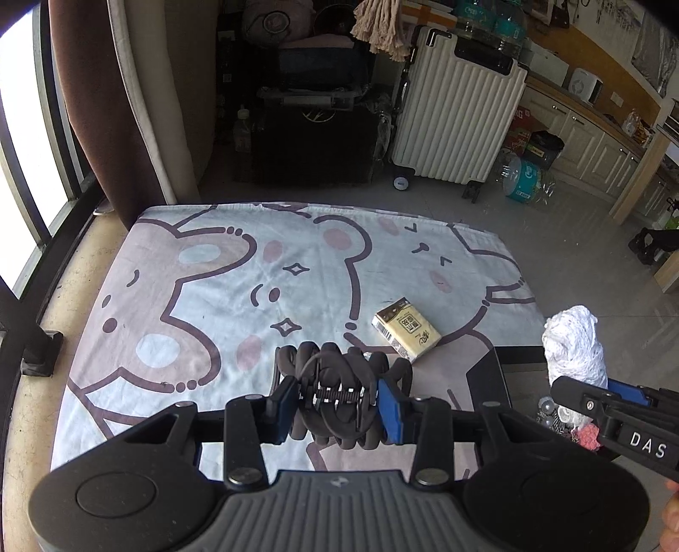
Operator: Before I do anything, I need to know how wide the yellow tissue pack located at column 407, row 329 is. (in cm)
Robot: I'd say 7.9 centimetres.
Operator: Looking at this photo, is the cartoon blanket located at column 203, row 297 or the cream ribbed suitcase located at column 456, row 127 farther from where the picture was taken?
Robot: The cream ribbed suitcase is farther.
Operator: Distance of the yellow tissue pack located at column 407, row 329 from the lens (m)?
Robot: About 0.384 metres from the camera.
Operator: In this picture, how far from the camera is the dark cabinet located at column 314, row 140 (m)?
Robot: The camera is 0.761 metres from the dark cabinet located at column 314, row 140.
